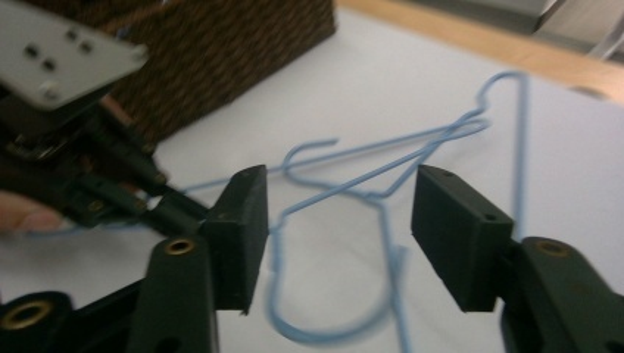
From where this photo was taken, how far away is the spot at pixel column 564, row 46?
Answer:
133.4 cm
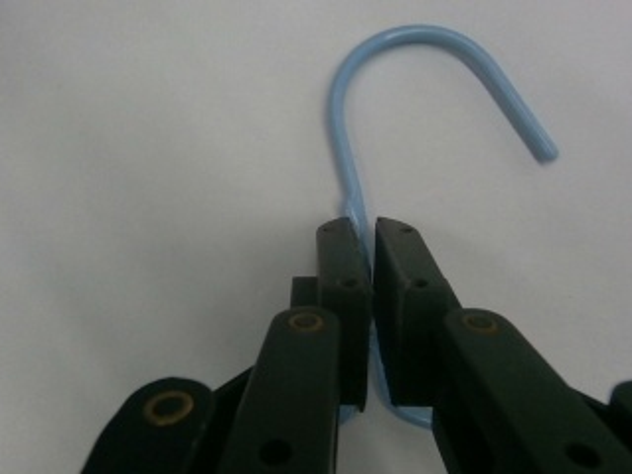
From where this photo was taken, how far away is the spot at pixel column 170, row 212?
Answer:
11.4 cm
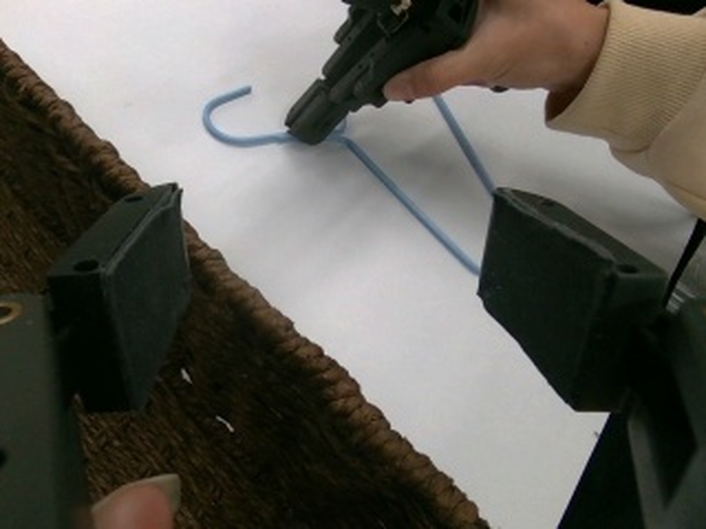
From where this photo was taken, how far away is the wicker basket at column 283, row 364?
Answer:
12.4 cm
